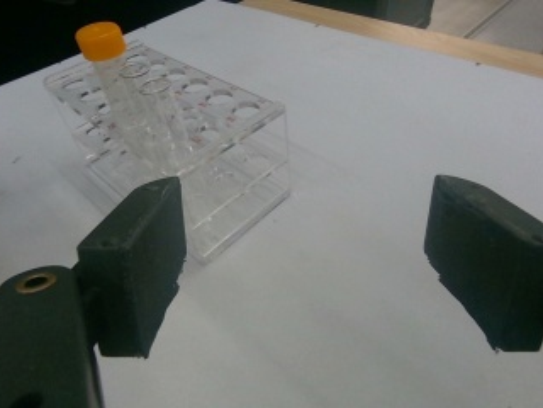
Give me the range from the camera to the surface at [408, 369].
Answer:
6.9 in
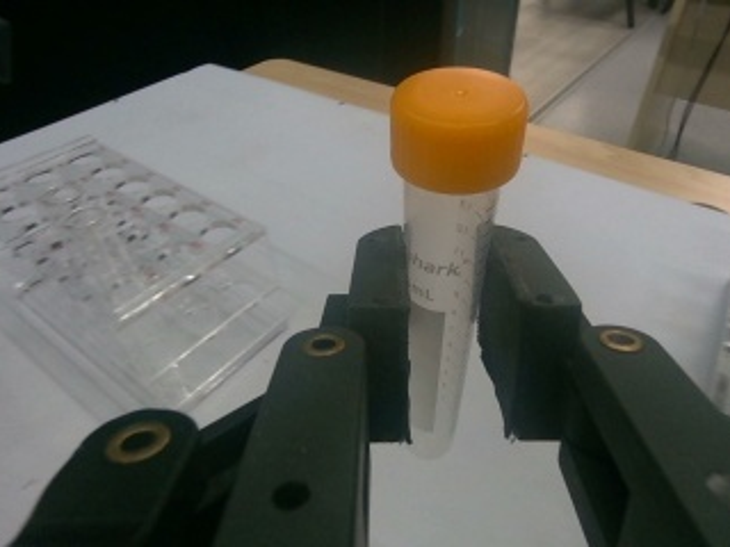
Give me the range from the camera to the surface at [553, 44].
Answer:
102.6 in
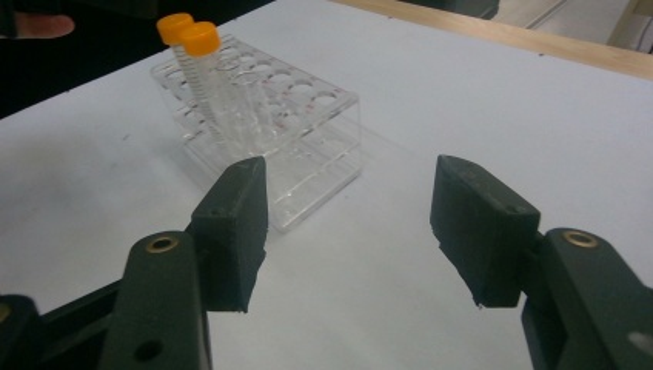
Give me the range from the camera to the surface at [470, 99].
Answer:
12.5 in
